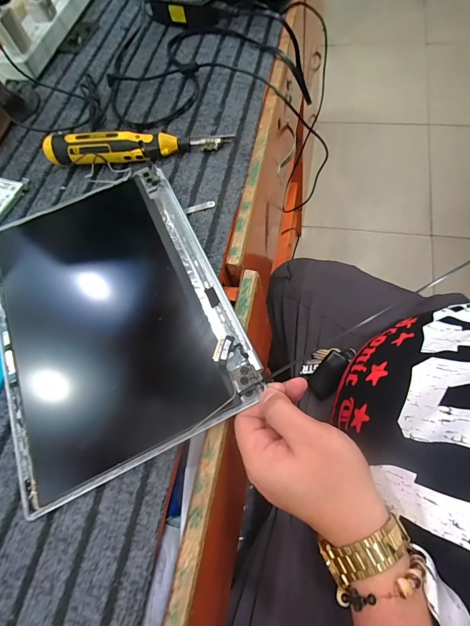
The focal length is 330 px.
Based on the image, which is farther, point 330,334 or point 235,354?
point 330,334

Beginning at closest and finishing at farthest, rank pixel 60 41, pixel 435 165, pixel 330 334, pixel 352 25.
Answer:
pixel 330 334 < pixel 60 41 < pixel 435 165 < pixel 352 25

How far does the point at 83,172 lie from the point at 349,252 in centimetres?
98.8

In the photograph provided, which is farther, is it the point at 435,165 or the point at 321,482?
the point at 435,165

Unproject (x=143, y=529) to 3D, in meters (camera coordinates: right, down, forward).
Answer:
(-0.070, 0.172, 0.267)

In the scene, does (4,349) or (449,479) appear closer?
(449,479)

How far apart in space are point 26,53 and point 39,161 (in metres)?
0.209

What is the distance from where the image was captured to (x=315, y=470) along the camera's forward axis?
22.7 cm

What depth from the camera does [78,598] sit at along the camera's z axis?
25.7 cm

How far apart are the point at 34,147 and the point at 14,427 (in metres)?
0.381

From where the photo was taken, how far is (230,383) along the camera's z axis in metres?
0.293

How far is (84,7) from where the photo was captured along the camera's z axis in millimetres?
608

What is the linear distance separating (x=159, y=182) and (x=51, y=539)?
36.6 centimetres

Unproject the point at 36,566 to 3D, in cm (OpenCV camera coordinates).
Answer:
(-15.3, 19.8, 27.1)

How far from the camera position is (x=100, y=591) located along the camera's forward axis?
25.7cm

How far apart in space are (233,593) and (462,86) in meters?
1.972

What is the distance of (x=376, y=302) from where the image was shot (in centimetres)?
49.4

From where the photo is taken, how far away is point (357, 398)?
0.340 metres

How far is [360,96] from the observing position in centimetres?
137.5

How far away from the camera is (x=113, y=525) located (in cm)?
27.2

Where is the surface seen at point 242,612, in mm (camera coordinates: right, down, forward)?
(13, 368, 403)

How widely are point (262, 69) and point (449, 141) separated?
125.3 centimetres

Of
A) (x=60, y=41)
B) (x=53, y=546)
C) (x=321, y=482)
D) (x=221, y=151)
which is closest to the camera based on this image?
(x=321, y=482)
